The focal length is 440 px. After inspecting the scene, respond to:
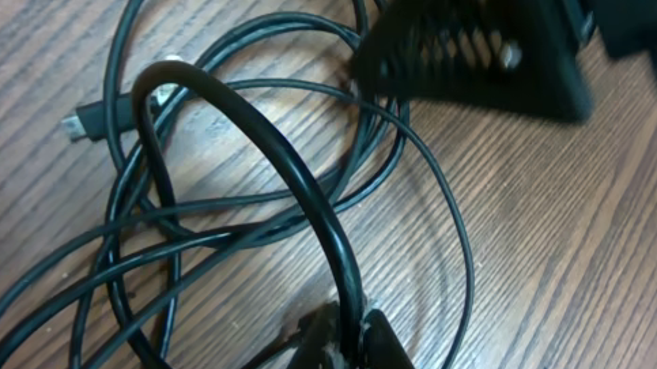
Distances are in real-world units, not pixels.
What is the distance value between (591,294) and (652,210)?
6.6cm

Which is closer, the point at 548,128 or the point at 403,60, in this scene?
the point at 403,60

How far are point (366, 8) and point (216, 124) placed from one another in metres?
0.09

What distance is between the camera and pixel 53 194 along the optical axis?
0.17m

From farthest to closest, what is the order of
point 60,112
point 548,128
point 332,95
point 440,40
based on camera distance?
1. point 548,128
2. point 332,95
3. point 60,112
4. point 440,40

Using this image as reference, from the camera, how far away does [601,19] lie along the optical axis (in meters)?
0.10

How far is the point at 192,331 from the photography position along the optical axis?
179 mm

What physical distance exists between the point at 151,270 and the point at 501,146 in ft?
0.56

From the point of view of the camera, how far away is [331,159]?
19.6 centimetres

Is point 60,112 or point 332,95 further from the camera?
point 332,95

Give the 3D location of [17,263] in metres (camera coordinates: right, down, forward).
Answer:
(-0.110, 0.028, 0.164)

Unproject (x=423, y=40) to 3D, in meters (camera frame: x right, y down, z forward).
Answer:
(0.031, -0.047, 0.140)

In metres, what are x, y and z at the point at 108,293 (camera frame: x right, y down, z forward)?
(-0.082, 0.040, 0.171)

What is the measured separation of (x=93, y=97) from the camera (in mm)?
172

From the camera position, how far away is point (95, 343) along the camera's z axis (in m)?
0.17

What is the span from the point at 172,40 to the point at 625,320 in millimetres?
272

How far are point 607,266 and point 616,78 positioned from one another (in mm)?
108

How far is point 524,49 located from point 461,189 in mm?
107

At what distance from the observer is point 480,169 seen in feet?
0.71

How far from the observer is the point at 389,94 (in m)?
0.17

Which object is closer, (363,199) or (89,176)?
(89,176)

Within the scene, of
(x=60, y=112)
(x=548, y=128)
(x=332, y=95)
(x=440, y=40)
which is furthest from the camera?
(x=548, y=128)

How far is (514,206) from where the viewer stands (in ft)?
0.72
